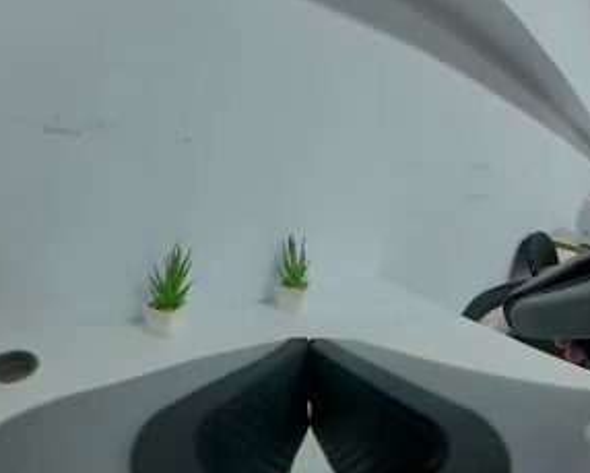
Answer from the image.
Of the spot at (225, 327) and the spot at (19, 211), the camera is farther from the spot at (225, 327).
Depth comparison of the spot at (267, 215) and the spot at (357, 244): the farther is the spot at (357, 244).
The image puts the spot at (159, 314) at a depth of 43 cm.
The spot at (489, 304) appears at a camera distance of 109 cm.
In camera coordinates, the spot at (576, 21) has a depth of 102 cm.
